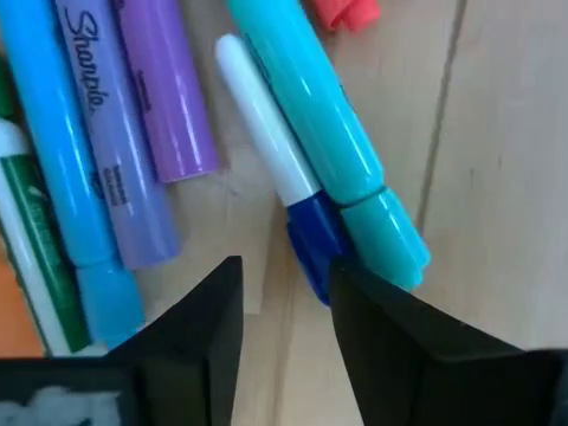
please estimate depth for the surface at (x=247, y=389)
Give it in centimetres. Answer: Somewhere near 12.9 cm.
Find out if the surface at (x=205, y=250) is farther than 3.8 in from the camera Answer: Yes.
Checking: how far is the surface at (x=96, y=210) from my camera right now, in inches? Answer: It's 4.3 in away.
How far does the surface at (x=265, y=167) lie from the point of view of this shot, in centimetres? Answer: About 11.3 cm from the camera.
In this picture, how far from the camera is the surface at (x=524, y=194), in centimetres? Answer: Depth: 11.6 cm.
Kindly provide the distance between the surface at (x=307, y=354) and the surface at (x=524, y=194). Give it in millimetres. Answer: approx 81 mm
